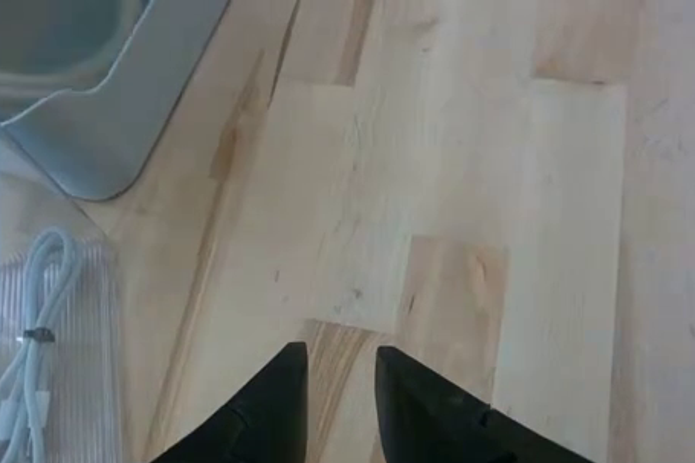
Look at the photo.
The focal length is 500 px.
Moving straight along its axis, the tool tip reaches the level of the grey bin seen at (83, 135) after 13.7 cm.
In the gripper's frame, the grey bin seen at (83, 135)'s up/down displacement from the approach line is 4.0 cm up.
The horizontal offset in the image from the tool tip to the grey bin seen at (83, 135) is 10.8 cm left.
